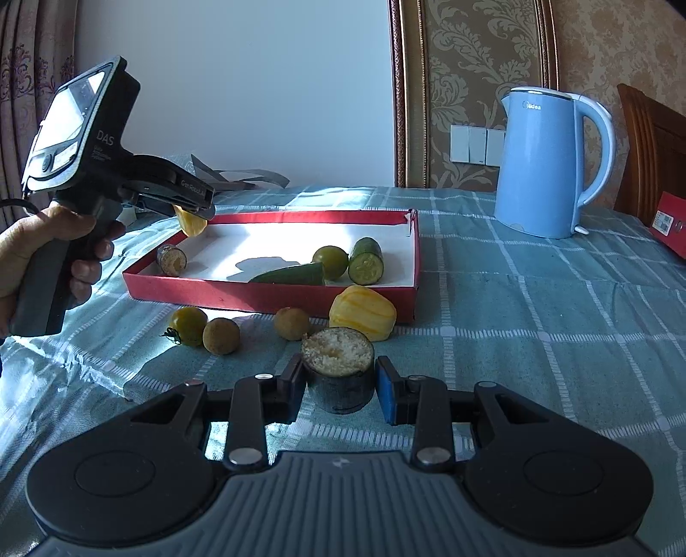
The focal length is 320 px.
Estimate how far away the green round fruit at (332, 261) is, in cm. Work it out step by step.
Real size ≈ 3.5 cm
Edge pixels: (322, 247), (341, 275)
Apparent size = √((341 − 322)² + (275 − 247)²) = 34 px
Depth = focal length × real size ÷ apparent size = 320 × 3.5 ÷ 34 = 32.9 cm
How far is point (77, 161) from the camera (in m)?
0.124
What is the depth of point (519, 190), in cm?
42.6
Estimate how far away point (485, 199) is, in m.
0.578
